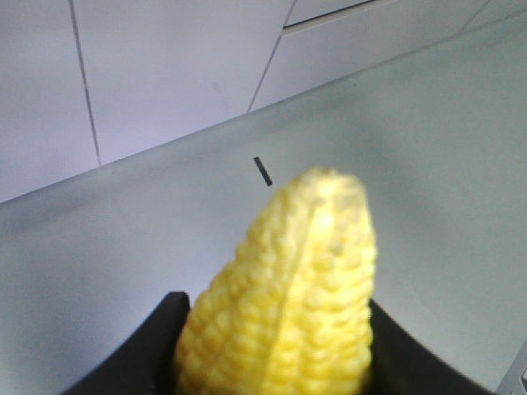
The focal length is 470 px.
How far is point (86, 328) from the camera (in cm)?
111.2
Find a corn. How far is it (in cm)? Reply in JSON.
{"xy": [271, 362], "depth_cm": 7.8}
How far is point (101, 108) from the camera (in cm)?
88.8
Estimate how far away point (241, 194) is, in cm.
132.6
